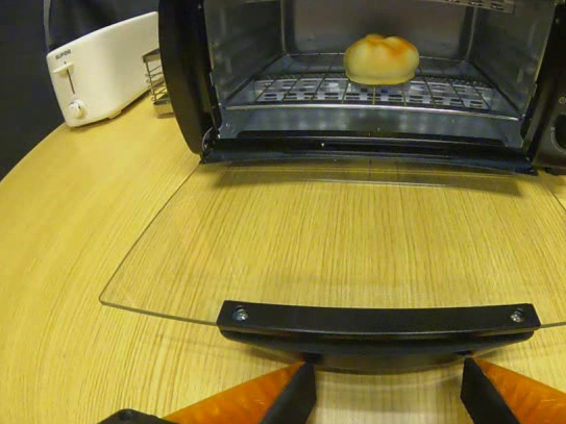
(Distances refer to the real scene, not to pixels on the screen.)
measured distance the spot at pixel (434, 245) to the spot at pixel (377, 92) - 148 mm
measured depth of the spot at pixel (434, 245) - 181 mm
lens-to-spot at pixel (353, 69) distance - 246 mm
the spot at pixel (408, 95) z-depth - 237 mm
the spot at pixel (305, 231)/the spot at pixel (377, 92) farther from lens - the spot at pixel (377, 92)
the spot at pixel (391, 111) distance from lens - 228 mm
